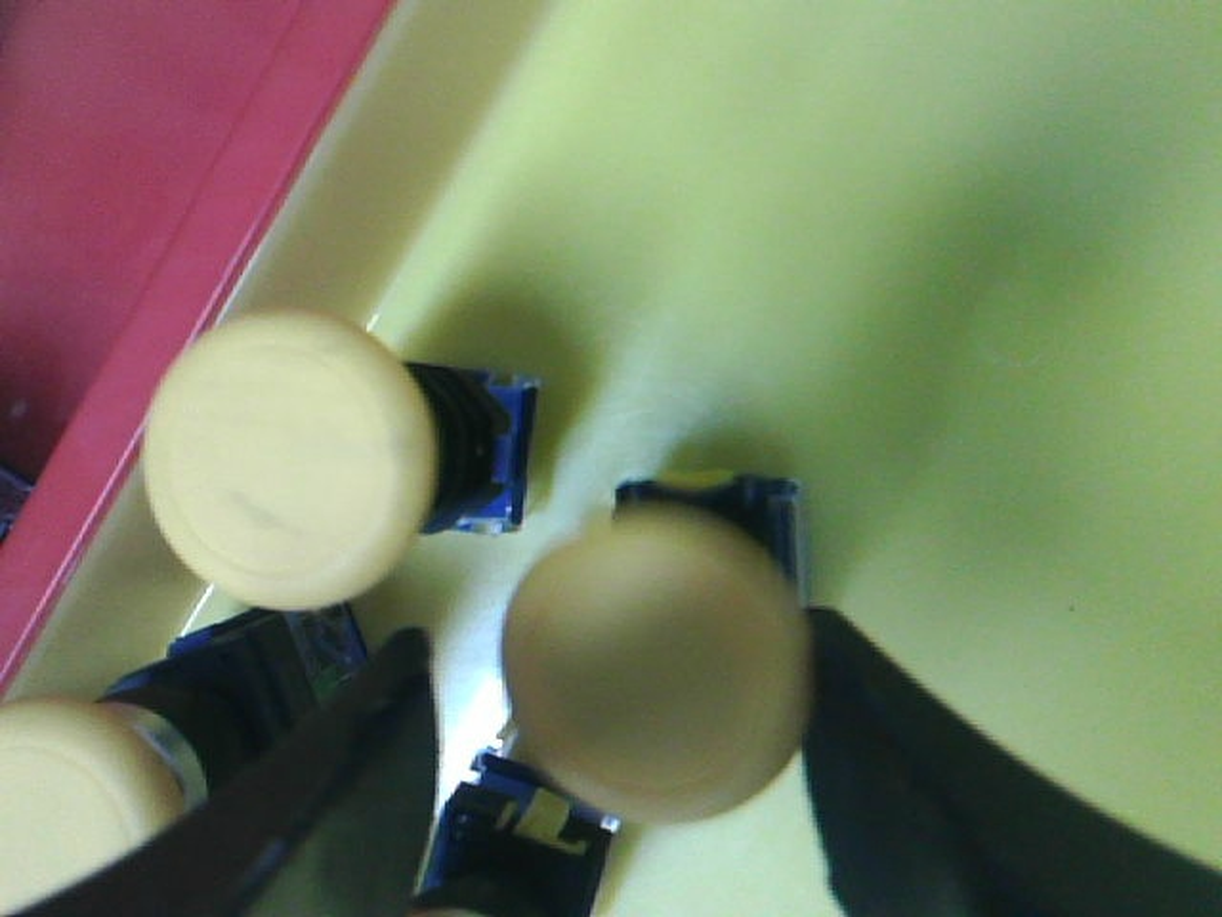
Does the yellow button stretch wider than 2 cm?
Yes
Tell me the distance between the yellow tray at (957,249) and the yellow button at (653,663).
11.1 cm
